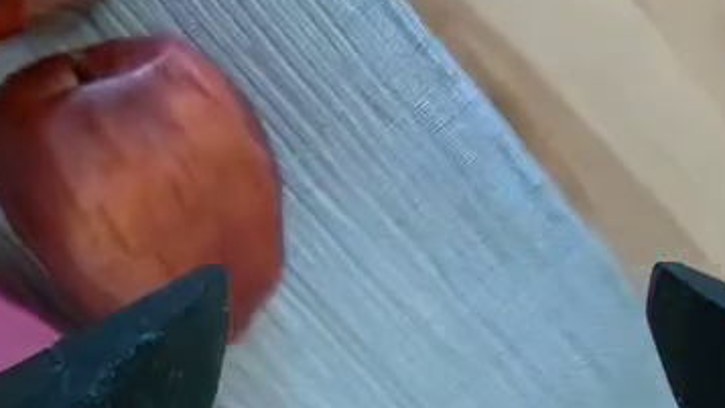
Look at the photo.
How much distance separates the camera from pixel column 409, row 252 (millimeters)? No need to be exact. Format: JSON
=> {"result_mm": 201}
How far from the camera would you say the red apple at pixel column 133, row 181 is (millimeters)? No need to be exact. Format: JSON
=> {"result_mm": 136}
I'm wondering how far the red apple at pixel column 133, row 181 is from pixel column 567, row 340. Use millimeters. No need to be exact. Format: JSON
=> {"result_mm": 141}
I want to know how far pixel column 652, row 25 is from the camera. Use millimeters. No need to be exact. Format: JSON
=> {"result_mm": 185}
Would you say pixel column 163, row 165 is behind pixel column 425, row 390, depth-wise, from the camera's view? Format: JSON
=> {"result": false}
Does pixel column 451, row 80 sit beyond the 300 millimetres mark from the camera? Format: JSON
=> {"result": false}
